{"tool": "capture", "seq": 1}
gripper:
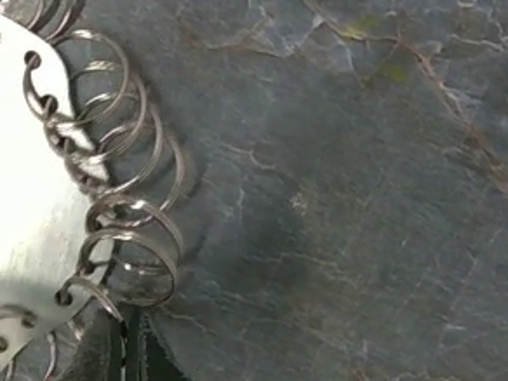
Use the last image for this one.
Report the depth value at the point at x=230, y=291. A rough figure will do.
15 cm
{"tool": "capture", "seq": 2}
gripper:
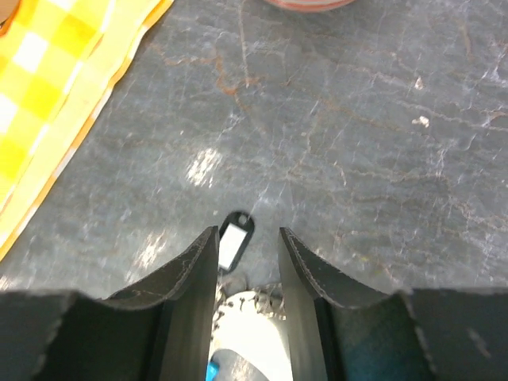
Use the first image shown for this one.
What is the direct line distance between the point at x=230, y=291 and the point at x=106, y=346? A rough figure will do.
4 cm
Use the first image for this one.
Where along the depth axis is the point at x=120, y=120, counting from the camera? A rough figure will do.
15 cm
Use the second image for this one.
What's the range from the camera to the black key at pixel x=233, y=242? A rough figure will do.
22 cm
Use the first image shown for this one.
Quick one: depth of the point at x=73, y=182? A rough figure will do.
15 cm
